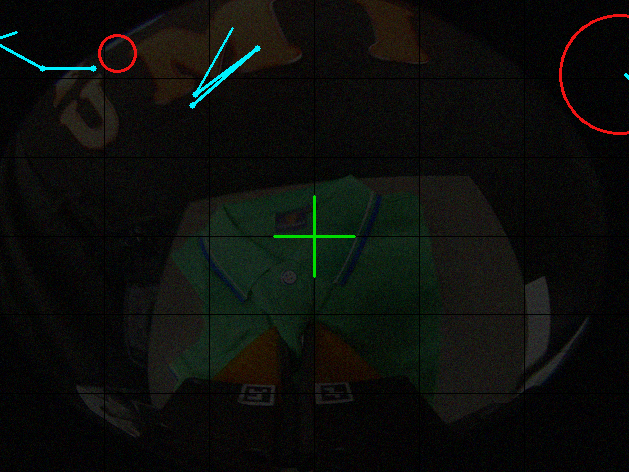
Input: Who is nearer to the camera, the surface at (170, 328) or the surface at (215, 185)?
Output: surface at (170, 328)
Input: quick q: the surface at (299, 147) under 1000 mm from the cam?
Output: Yep
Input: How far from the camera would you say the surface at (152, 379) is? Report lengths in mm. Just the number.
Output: 136
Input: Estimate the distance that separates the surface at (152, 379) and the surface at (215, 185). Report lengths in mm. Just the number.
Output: 662
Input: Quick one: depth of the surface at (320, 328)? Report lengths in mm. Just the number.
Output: 133
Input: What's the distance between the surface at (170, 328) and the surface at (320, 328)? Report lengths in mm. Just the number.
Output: 175
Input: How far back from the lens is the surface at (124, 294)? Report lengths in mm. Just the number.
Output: 427
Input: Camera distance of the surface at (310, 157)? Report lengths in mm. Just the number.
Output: 590
